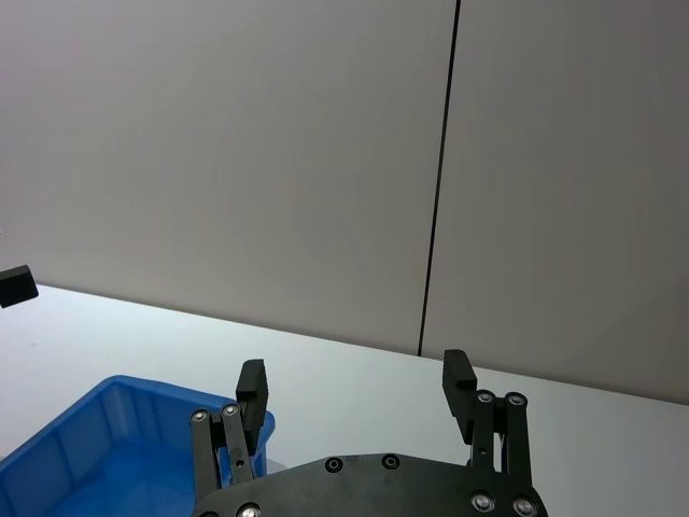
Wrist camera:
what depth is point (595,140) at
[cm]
42.1 centimetres
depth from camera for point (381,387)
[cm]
50.9 centimetres
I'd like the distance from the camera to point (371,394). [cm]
49.7 centimetres
